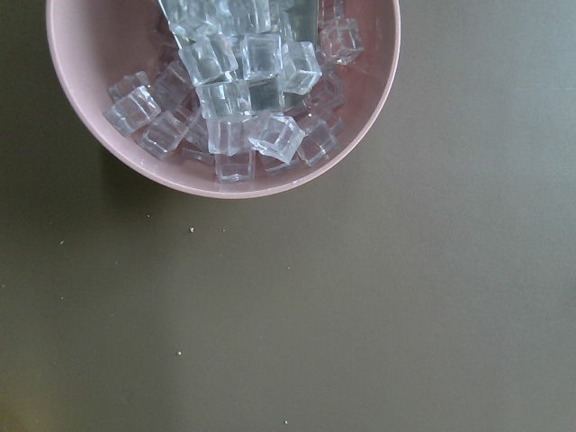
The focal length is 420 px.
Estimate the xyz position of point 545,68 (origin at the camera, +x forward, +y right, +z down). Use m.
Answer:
(0.363, 0.225, -0.128)

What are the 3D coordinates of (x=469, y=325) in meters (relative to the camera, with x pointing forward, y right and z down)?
(0.363, 0.157, 0.097)

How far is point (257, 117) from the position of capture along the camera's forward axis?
0.259 m

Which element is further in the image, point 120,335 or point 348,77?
point 120,335

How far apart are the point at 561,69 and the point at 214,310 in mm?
365

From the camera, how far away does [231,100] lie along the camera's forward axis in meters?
0.252

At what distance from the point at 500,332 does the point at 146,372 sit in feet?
0.995

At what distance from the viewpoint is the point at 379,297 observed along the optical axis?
1.155ft

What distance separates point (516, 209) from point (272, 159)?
0.228 meters

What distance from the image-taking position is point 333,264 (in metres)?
0.346

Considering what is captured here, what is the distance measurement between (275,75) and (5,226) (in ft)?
0.776

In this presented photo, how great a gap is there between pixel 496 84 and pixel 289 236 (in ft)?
0.727

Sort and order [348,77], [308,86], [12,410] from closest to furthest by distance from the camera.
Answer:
[308,86] → [348,77] → [12,410]

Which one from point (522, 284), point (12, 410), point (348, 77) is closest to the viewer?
point (348, 77)

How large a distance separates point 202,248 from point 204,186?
0.098m

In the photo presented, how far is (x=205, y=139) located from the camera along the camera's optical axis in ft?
0.917

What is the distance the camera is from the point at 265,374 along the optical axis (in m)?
0.343

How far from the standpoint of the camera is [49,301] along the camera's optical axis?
0.321 m

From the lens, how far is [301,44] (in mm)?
247

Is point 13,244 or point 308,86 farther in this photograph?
point 13,244

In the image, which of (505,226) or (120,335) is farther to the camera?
(505,226)

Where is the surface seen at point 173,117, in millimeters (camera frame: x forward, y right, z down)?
(277, -77, -65)

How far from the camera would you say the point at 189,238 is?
33.2cm
